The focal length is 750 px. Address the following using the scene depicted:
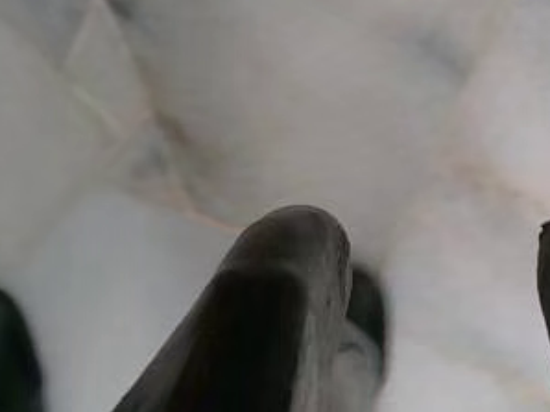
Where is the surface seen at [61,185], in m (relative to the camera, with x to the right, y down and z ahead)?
(-0.179, -0.018, 0.675)

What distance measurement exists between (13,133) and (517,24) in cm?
44.4

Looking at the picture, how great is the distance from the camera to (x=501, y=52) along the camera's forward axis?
0.62 metres

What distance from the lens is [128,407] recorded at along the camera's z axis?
7.2 cm

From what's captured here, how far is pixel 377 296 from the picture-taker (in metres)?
0.64

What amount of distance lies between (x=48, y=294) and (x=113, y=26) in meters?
0.24

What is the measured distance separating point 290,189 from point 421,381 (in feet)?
0.65

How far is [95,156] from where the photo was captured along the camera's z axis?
0.67m

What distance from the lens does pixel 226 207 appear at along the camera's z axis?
65.4 cm

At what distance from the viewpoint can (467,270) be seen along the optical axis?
0.62m

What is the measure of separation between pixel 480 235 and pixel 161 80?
30.5 centimetres

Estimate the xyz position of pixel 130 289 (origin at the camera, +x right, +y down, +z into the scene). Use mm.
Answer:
(-121, 70, 667)

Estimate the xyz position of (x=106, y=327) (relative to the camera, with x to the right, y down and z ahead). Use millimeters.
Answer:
(-141, 103, 671)

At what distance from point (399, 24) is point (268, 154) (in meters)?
0.16

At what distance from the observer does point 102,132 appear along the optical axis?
669 mm

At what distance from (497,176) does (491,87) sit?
0.252 ft

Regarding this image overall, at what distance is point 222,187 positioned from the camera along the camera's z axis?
2.146 ft

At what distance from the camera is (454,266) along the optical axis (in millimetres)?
626
